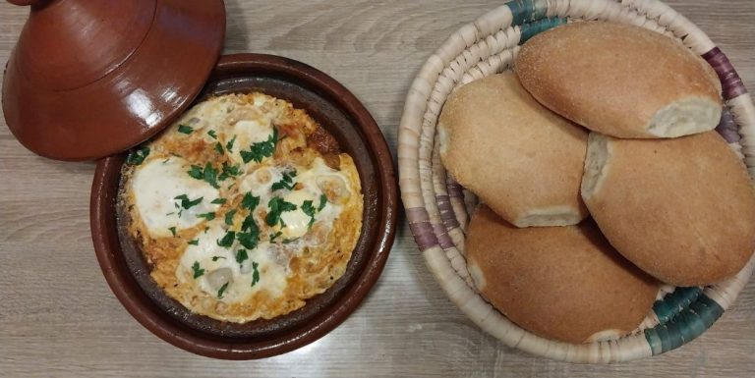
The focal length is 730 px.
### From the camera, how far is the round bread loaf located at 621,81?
52.2 centimeters.

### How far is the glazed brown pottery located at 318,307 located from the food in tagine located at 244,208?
10.3 centimeters.

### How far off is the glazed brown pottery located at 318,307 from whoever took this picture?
60.5 centimeters.

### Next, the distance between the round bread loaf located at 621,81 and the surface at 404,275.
26.0 centimeters.

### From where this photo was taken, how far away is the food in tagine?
61.3 centimeters.

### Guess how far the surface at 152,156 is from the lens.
62.5 centimeters.

